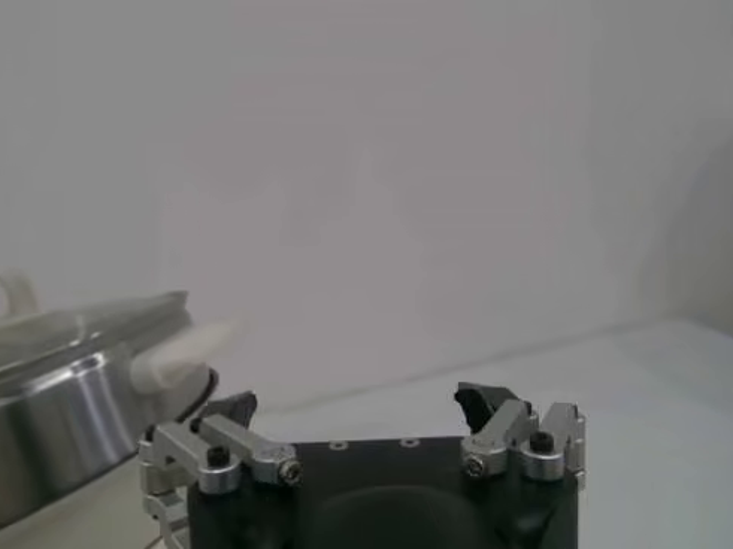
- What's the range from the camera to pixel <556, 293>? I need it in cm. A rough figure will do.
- I'd say 65 cm.
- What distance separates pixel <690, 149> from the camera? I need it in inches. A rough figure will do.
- Around 24 in.
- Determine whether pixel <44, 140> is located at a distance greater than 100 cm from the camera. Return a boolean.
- False
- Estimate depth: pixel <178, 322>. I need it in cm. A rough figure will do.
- The depth is 36 cm.
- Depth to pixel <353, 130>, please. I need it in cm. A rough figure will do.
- About 61 cm from the camera.
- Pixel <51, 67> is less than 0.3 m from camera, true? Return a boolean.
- False
